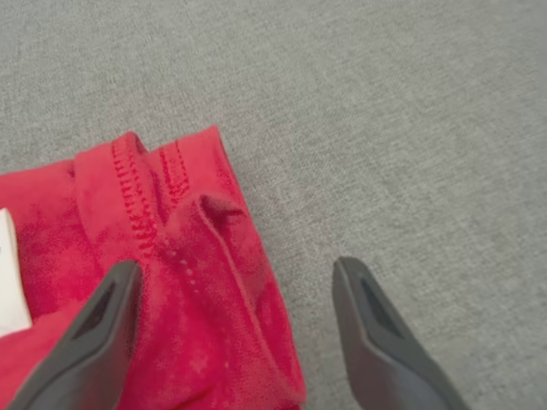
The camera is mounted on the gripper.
### what is the distance from camera to the spot at pixel (x=328, y=94) minus the distance to the spot at pixel (x=25, y=180)
A. 4.6 inches
B. 2.3 inches
C. 1.2 inches
D. 9.1 inches
C

### So how far away from us is the spot at pixel (x=468, y=162) in this picture?
A. 16.4 inches
B. 9.3 inches
C. 29.1 inches
D. 5.2 inches
D

### What's the spatial distance between the spot at pixel (x=261, y=56) and the spot at pixel (x=48, y=390)?
A. 5.2 inches
B. 10.0 inches
A

### Range to the spot at pixel (x=163, y=348)?
A. 7.0 inches
B. 3.8 inches
B

